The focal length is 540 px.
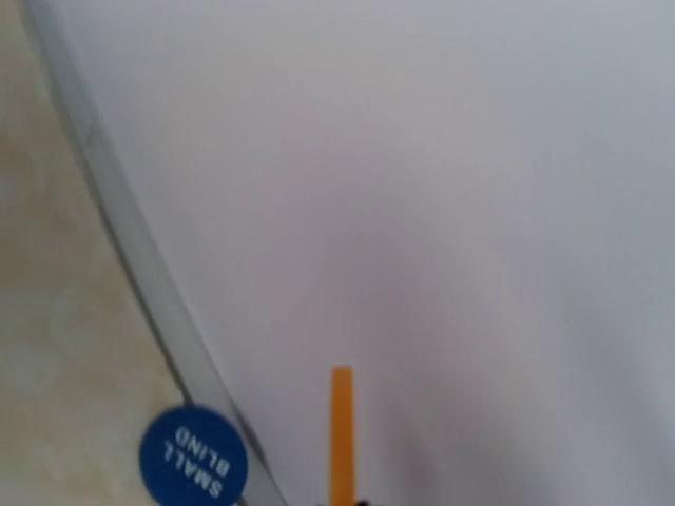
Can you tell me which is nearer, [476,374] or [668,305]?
[668,305]

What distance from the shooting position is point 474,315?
6.59 inches

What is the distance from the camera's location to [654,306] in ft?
0.436

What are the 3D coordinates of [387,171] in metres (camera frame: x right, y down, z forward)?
(0.018, -0.027, 0.178)

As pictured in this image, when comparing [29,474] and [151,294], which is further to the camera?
[151,294]

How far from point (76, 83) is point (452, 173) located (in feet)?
0.761

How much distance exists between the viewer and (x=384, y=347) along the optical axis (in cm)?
19.1

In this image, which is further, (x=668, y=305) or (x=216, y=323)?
(x=216, y=323)

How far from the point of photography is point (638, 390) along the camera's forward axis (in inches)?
5.45

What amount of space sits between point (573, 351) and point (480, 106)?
0.077 meters

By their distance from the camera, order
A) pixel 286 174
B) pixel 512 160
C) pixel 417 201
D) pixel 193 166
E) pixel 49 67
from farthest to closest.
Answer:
1. pixel 49 67
2. pixel 193 166
3. pixel 286 174
4. pixel 417 201
5. pixel 512 160

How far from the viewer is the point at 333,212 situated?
0.639 feet

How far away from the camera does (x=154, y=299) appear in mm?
245

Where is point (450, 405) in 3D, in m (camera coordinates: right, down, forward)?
(0.041, 0.052, 0.178)

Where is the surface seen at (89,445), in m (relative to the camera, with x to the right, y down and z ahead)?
(-0.093, 0.074, 0.189)

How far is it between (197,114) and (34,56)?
12.0 centimetres

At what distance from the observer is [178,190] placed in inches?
9.83

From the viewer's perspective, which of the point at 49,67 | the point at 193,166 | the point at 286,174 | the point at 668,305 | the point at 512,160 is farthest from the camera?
the point at 49,67

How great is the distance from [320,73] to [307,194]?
0.045 meters

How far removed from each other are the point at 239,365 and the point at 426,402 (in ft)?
0.303

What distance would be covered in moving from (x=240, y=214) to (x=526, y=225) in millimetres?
121

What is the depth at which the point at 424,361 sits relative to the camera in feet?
0.596

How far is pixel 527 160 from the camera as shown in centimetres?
14.9
